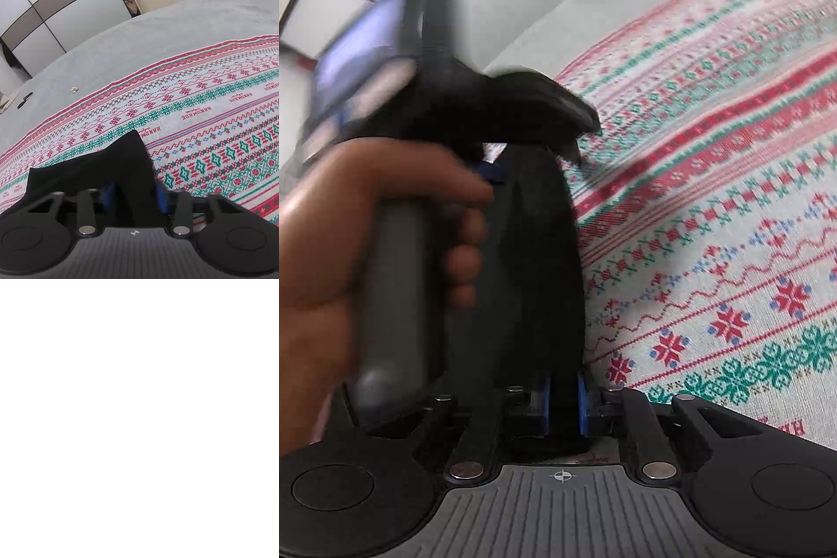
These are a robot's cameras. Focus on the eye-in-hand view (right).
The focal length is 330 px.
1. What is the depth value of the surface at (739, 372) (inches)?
4.0 inches.
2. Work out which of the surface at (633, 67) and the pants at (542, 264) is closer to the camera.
The pants at (542, 264).
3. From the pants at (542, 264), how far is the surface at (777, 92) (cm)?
18.5 centimetres.
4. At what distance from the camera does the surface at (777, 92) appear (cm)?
13.8 centimetres.
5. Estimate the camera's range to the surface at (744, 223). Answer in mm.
127 millimetres.
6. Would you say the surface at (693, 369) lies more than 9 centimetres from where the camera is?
Yep.
